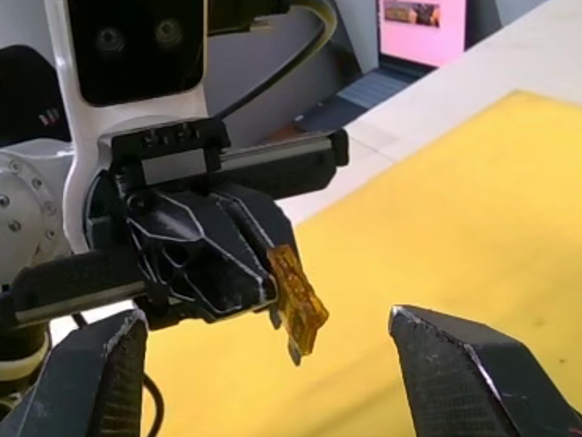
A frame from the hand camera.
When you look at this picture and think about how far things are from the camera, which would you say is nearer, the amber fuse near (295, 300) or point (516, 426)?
point (516, 426)
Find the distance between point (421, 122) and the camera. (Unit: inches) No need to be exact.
26
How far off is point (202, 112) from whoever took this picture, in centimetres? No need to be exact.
20
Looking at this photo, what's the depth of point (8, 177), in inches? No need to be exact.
10
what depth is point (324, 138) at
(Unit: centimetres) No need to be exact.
21
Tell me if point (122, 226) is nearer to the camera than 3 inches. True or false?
False
